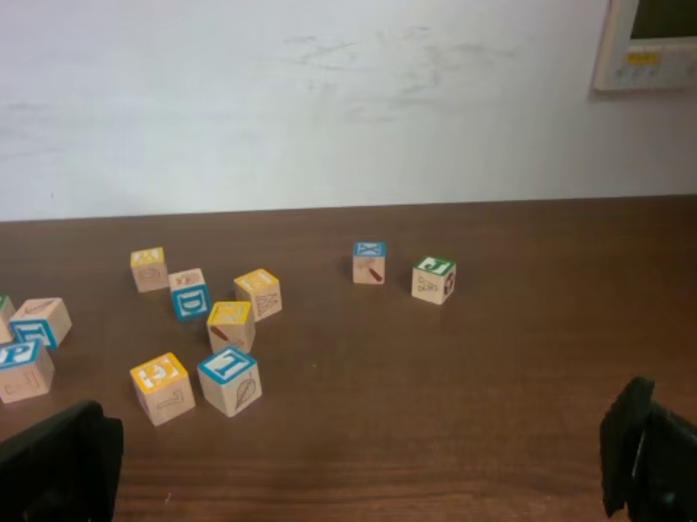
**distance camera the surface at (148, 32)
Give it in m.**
Around 0.530 m.

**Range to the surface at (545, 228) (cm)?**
Around 59.0 cm.

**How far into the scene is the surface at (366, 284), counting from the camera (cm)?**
Around 47.6 cm.

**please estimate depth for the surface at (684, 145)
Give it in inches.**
Roughly 25.6 in from the viewpoint.

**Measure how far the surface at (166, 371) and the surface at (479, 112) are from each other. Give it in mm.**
My estimate is 489 mm.

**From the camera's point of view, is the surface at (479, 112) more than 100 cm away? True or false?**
False.

